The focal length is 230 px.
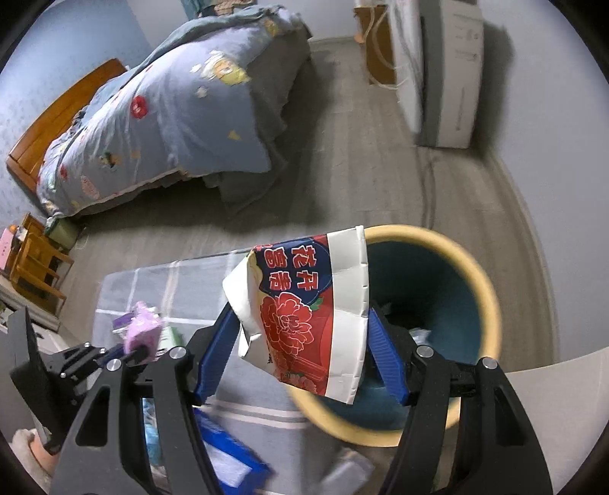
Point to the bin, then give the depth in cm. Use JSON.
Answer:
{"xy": [483, 300], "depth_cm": 20.7}

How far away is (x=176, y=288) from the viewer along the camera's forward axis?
0.365m

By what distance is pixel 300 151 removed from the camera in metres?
0.836

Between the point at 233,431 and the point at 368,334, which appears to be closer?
the point at 368,334

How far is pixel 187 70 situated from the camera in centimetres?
39.5

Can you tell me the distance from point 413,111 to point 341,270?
813 millimetres

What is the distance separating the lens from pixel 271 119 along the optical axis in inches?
27.87

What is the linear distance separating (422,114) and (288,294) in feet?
2.584

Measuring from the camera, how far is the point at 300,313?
0.114 metres

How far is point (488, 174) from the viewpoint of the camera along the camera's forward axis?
1.911 feet

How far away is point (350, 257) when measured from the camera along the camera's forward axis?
0.348ft

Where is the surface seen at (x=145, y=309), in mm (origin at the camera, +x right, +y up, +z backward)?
(-164, -63, -202)

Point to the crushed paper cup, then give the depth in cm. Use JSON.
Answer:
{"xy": [309, 307], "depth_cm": 11.3}

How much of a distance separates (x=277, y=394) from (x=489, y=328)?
0.855ft

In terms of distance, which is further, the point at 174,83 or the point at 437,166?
the point at 437,166

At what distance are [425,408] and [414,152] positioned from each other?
0.846m

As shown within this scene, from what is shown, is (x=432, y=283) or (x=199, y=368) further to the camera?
(x=432, y=283)

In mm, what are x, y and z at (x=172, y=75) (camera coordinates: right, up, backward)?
(-327, 438, -401)

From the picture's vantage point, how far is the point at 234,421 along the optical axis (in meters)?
0.233
